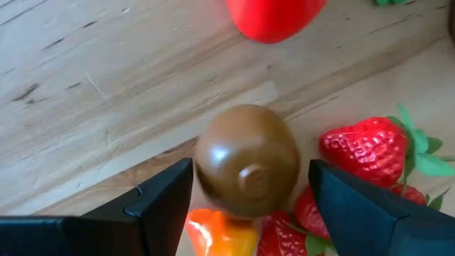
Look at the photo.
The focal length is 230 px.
Input: Need to align with the red fruit at <362, 148>: what's my horizontal and vertical correction? Round it.
Output: right 5 centimeters and up 1 centimeter
Input: The brown ball-shaped fruit at <247, 160>: offset from the fingertips, in the hand frame? Round it.
Output: left 0 centimeters, up 1 centimeter and back 2 centimeters
